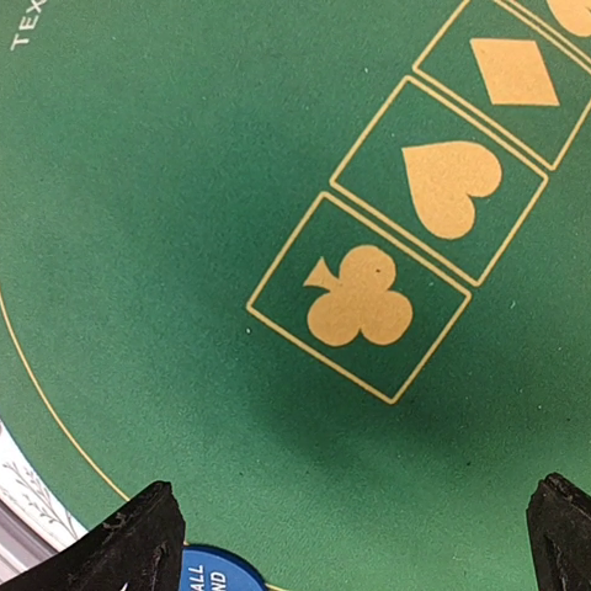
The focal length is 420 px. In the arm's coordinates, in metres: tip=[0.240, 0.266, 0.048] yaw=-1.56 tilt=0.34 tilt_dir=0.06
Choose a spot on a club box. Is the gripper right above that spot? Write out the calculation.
Club box: pixel (358, 302)
Where the gripper would land: (356, 443)
Offset right in the picture ≈ 0.001 m
Offset up in the picture ≈ 0.046 m
Picture right, in the arm's axes = (cos(yaw), sin(yaw)) = (cos(-1.56), sin(-1.56)) = (0.011, -1.000)
Picture up, in the arm's axes = (-sin(yaw), cos(yaw)) = (1.000, 0.011)
Move = offset right * picture right + offset up * picture up = 0.001 * (0.011, -1.000) + 0.046 * (1.000, 0.011) = (0.046, 0.000) m
Target = tip + move = (0.240, 0.266) + (0.046, 0.000) = (0.286, 0.266) m
Distance to move = sqrt(0.046^2 + 0.000^2) = 0.046 m
Lined up (within 0.02 m)? 0.046 >= 0.02, so no
